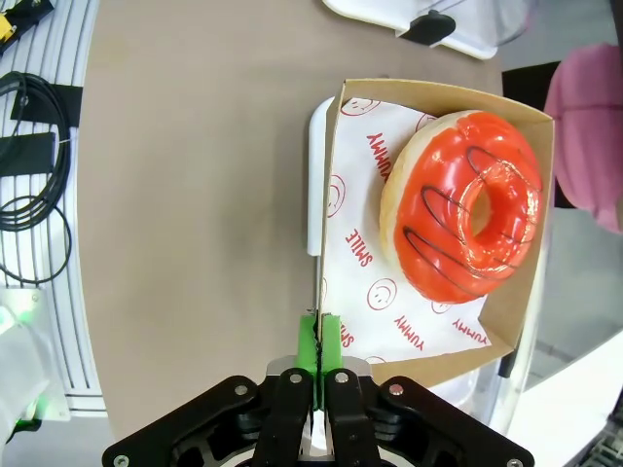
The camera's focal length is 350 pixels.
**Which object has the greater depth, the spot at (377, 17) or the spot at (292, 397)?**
The spot at (377, 17).

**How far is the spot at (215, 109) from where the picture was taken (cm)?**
35.0 centimetres.

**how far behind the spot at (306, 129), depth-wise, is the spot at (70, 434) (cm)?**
8.1 centimetres.

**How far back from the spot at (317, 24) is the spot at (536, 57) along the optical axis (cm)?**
127.4 centimetres.

